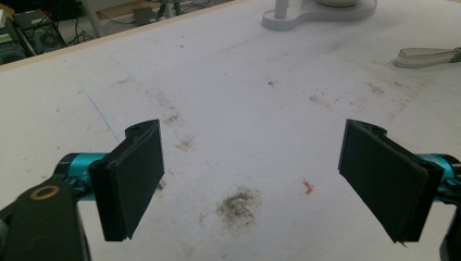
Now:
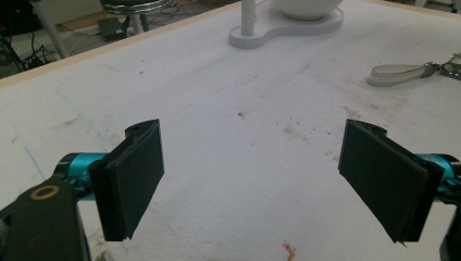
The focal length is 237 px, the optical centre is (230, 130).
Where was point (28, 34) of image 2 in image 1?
[73, 19]
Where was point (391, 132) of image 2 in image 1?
[412, 106]
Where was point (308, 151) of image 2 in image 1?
[330, 116]
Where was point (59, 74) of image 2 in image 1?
[111, 44]
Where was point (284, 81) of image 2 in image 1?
[312, 59]
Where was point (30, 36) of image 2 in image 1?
[75, 21]
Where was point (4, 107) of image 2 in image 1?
[70, 67]
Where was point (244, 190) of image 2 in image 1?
[271, 141]
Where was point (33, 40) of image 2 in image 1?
[76, 25]
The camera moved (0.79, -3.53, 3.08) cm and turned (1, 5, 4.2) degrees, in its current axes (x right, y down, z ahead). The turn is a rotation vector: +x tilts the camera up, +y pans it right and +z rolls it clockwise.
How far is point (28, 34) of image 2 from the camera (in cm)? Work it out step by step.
In image 1: (73, 19)
Lens distortion: small
With the camera's turn undone = (73, 19) rotated by (-1, -5, -4.2) degrees = (34, 30)
Disparity in x = 34 − 28 = 6 px, too small to triangulate
Depth ≈ 189.7 cm
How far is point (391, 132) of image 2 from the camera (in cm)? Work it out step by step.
In image 1: (412, 106)
Lens distortion: small
With the camera's turn undone = (412, 106) rotated by (-1, -5, -4.2) degrees = (379, 100)
Disparity in y = 100 − 132 = -32 px
Pixels from centre = 100 − 130 = -30 px
Depth = (focal length × move down − pixels from centre × move ahead) / disparity = (237 × (-3.53) − (-30) × 3.08) / (-32) = (-836.61 − (-92.4)) / (-32) = -744.21 / (-32) = 23.3 cm
